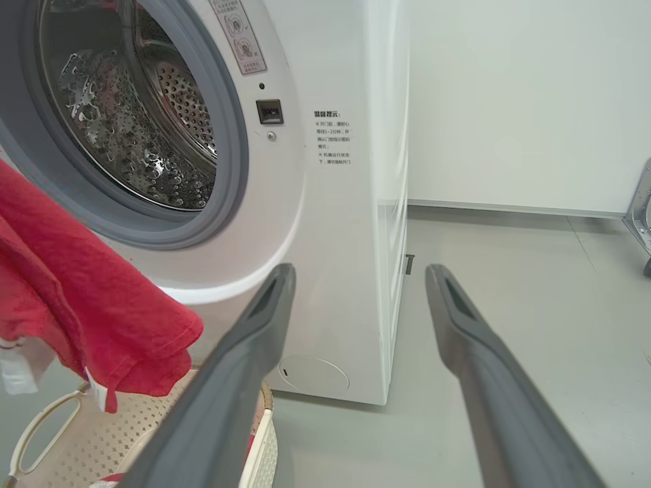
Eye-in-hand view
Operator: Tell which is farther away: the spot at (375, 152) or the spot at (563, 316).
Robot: the spot at (563, 316)
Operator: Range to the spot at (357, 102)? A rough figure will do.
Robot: approx. 244 mm
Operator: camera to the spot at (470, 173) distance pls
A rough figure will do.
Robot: approx. 805 mm
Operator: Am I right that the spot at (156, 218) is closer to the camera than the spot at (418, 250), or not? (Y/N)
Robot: Y
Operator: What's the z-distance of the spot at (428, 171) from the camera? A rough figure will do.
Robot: approx. 830 mm
